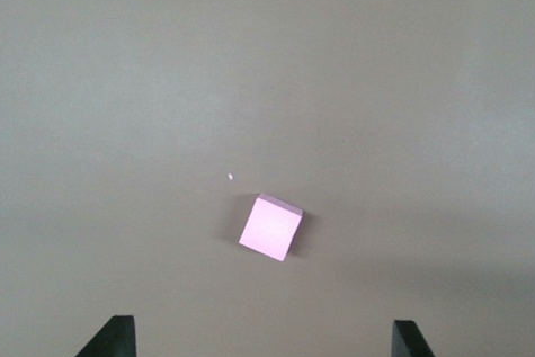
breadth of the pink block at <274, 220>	5.9 centimetres
